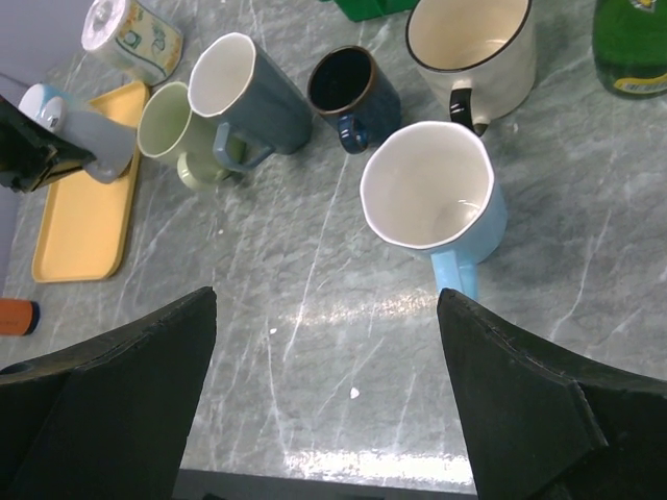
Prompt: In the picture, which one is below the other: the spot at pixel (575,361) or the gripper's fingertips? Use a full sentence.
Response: The spot at pixel (575,361) appears below the gripper's fingertips in the picture.

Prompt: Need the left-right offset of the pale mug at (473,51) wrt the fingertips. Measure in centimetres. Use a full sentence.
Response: Relative to the jaws, the side-to-side position of the pale mug at (473,51) is 12.0 cm right.

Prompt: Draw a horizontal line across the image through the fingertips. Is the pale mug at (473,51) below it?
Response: No.

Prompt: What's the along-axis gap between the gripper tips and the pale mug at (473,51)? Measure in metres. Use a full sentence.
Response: For the fingertips to be even with the pale mug at (473,51), the arm must advance 0.283 m.

